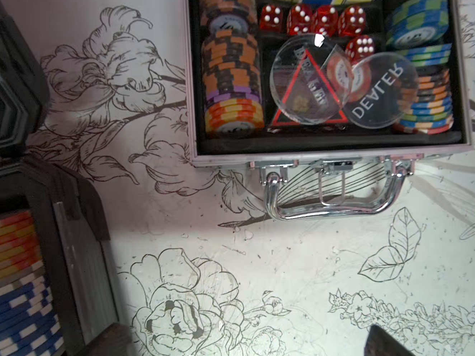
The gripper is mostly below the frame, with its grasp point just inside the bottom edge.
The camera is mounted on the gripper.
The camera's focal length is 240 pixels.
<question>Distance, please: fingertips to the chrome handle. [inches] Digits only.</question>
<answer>5.1</answer>
